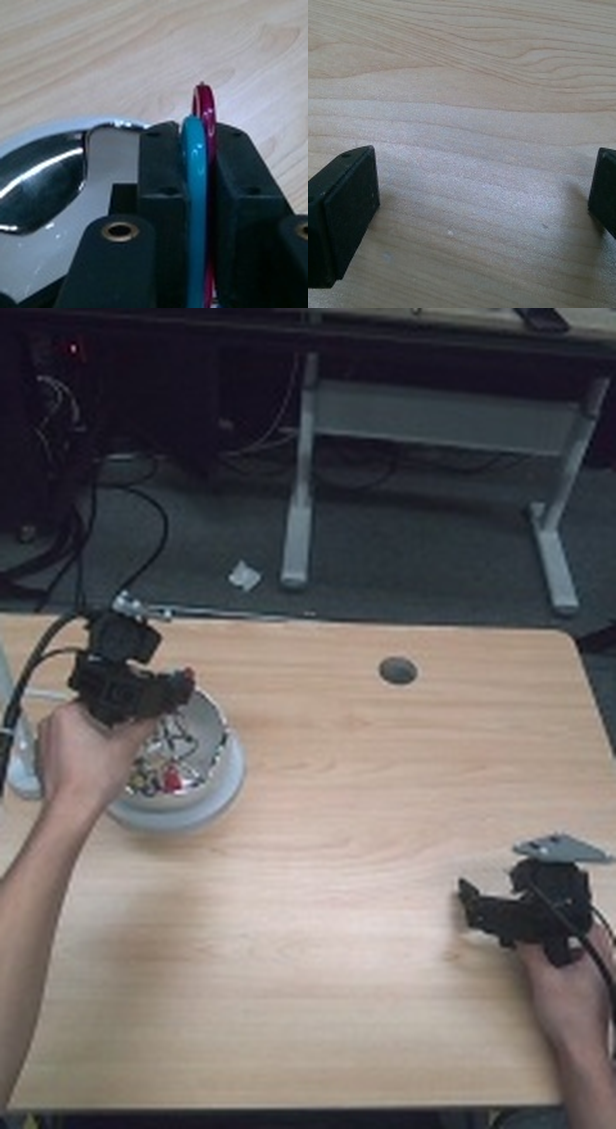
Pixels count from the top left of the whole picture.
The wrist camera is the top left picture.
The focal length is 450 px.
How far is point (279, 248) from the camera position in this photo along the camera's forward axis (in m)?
0.072

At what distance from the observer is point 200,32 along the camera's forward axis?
32.4 centimetres

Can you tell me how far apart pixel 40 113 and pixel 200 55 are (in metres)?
0.118

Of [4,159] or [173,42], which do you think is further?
[173,42]

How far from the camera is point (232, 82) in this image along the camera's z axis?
30.8cm

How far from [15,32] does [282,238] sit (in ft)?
0.920

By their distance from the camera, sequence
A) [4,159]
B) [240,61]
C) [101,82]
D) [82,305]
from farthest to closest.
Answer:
[240,61], [101,82], [4,159], [82,305]

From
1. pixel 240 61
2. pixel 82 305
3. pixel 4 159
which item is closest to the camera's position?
pixel 82 305

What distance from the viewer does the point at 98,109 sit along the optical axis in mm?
288

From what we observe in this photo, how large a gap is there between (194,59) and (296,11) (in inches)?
3.79

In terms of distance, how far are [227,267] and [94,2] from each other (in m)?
0.282

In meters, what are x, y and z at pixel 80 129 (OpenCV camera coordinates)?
(-0.025, -0.008, 0.154)

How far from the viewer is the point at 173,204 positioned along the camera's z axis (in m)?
0.080

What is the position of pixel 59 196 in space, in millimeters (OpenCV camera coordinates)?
(-30, 13, 141)

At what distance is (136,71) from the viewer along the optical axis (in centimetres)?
30.4

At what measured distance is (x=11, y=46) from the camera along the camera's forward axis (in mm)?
302

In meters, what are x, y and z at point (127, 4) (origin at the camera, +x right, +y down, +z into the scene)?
(-0.019, -0.110, 0.328)

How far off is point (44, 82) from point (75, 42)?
0.038 m

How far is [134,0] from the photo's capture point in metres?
0.331

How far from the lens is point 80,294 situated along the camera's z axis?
0.190ft

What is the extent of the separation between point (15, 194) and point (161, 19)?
0.222 m

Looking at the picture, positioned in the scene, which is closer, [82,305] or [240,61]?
[82,305]

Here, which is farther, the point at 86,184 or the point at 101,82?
the point at 101,82
